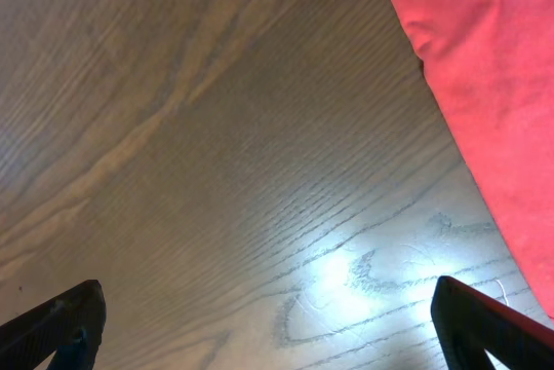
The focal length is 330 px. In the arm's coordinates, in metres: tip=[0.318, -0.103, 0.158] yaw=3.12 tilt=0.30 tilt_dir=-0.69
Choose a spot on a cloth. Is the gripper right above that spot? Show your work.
Cloth: at (507, 50)
Spot straight below the gripper: (318, 177)
Offset right in the image: about 0.111 m
Offset up in the image: about 0.088 m
Image right, in the arm's axes = (cos(yaw), sin(yaw)) = (cos(3.12), sin(3.12)) = (-1.000, 0.022)
Image up, in the arm's axes = (-sin(yaw), cos(yaw)) = (-0.022, -1.000)
Move = offset right * image right + offset up * image up = 0.111 * (-1.000, 0.022) + 0.088 * (-0.022, -1.000) = (-0.113, -0.086) m
Target = tip + move = (0.318, -0.103) + (-0.113, -0.086) = (0.205, -0.189) m
Length of the move = sqrt((-0.113)^2 + (-0.086)^2) = 0.142 m
Lined up (within 0.02 m)? 0.142 >= 0.02, so no
